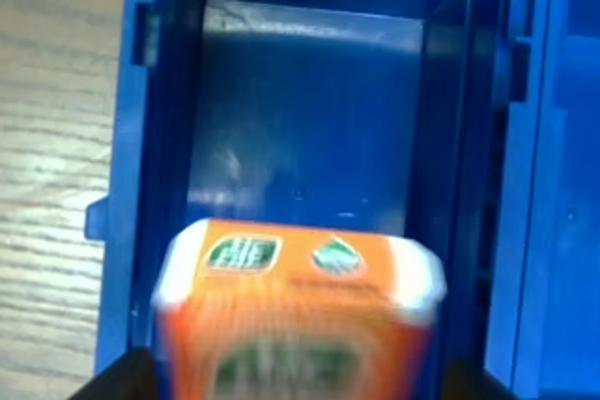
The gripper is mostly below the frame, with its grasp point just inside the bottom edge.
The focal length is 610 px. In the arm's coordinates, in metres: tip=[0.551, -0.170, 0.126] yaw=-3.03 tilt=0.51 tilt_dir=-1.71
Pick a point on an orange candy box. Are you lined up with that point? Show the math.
Orange candy box: at (298, 331)
Going straight down, the gripper lands at: (287, 390)
Offset right in the image ≈ 0.000 m
Offset up in the image ≈ 0.015 m
Image right, in the arm's axes = (cos(yaw), sin(yaw)) = (cos(-3.03), sin(-3.03)) = (-0.994, -0.111)
Image up, in the arm's axes = (-sin(yaw), cos(yaw)) = (0.111, -0.994)
Move = offset right × image right + offset up × image up = 0.000 × (-0.994, -0.111) + 0.015 × (0.111, -0.994) = (0.002, -0.015) m
New position = tip + move = (0.551, -0.170) + (0.002, -0.015) = (0.553, -0.185) m
Length of the move = √(0.002² + (-0.015)²) = 0.015 m
Lined up (within 0.02 m)? 0.015 < 0.02, so yes
